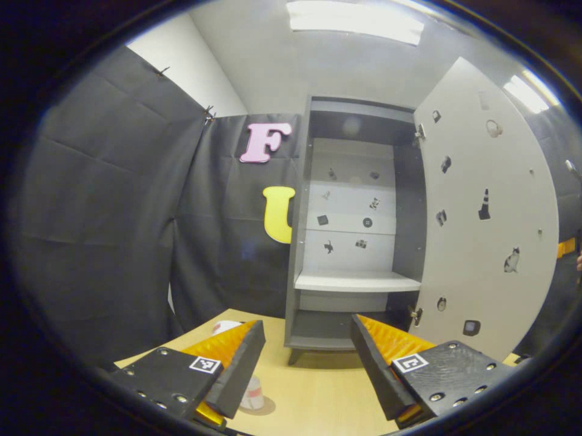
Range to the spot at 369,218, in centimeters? around 74.3 centimeters
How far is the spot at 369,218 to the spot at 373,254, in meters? around 0.164 meters
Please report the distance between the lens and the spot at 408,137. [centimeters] around 57.9 centimeters
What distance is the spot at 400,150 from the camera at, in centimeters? around 68.6 centimeters
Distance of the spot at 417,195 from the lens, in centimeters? around 53.6 centimeters
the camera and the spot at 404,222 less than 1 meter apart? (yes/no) yes
